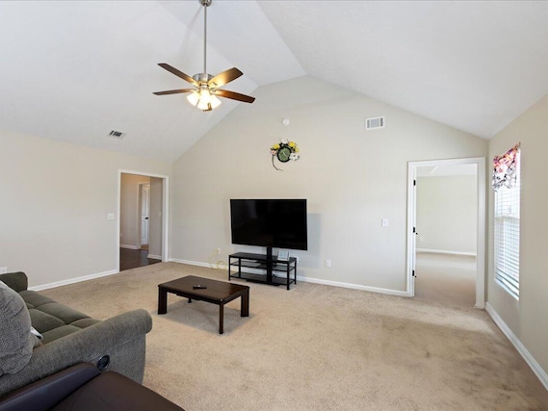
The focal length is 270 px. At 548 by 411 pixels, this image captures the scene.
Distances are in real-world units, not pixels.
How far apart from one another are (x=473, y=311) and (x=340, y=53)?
12.2 ft

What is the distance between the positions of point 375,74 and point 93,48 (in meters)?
3.47

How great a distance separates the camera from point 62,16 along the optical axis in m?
2.76

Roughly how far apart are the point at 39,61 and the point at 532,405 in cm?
563

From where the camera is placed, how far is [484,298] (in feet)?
12.6

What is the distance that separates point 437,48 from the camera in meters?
2.30

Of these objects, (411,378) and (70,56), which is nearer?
(411,378)

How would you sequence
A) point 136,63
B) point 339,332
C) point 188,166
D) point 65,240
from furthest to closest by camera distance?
point 188,166
point 65,240
point 136,63
point 339,332

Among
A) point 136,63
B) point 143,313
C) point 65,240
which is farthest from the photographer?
point 65,240

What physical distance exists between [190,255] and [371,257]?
387 cm

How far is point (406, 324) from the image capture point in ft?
10.6

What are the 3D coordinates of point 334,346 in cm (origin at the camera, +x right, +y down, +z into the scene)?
(58, 138, 269)

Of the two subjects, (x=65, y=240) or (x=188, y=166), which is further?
(x=188, y=166)

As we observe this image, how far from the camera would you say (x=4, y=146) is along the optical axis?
3.80m

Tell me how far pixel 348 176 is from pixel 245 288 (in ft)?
8.38

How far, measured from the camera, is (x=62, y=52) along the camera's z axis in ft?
10.2

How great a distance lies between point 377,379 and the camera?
2210 millimetres

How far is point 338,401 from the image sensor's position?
6.38 ft

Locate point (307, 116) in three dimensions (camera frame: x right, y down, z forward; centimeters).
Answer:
(59, -159, 492)

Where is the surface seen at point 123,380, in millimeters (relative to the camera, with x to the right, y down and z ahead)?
(-745, 865, 1307)

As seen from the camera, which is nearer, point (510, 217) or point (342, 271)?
point (510, 217)

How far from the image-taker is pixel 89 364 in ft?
4.55

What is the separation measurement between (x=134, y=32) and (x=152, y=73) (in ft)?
2.40
